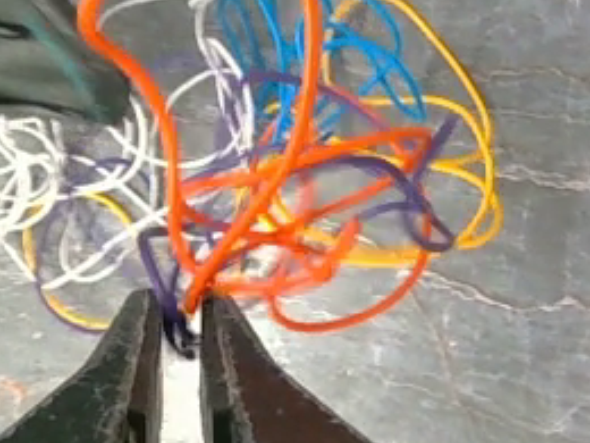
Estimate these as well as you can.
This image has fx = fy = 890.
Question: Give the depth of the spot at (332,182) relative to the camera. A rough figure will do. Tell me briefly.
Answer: From where the picture was taken, the spot at (332,182) is about 12 inches away.

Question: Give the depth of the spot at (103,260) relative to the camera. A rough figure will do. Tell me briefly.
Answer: From where the picture was taken, the spot at (103,260) is about 13 inches away.

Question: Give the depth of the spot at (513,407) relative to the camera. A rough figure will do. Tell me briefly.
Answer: From where the picture was taken, the spot at (513,407) is about 11 inches away.

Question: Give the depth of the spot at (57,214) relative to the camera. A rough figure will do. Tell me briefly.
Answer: From where the picture was taken, the spot at (57,214) is about 13 inches away.

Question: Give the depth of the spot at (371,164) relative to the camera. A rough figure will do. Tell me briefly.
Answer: From where the picture was taken, the spot at (371,164) is about 12 inches away.

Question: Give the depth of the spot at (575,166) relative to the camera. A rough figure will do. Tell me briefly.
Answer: From where the picture was taken, the spot at (575,166) is about 11 inches away.

